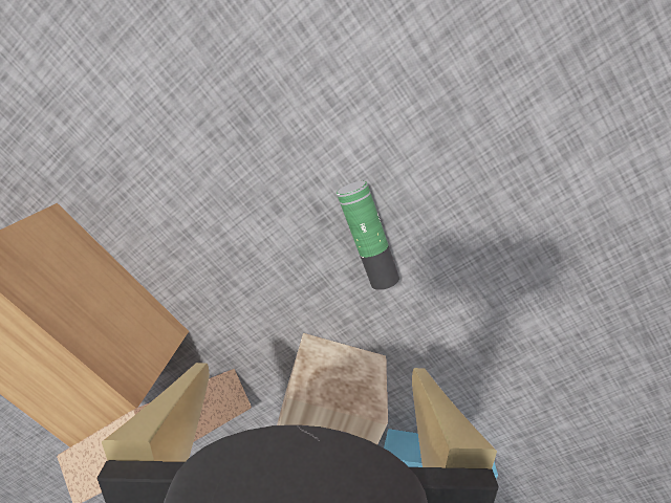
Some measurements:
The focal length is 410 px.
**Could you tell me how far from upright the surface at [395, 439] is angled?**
0 deg

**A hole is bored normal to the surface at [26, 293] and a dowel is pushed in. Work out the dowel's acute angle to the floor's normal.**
90 deg

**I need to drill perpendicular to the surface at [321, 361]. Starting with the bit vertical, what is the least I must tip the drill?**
90 deg

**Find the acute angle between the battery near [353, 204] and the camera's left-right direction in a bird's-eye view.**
70 deg

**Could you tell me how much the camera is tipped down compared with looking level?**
64 deg

